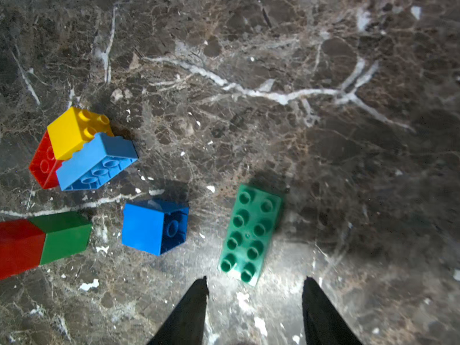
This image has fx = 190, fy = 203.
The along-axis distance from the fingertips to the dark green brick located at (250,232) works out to 44 millimetres.
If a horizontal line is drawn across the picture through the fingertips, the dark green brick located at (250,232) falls above it.
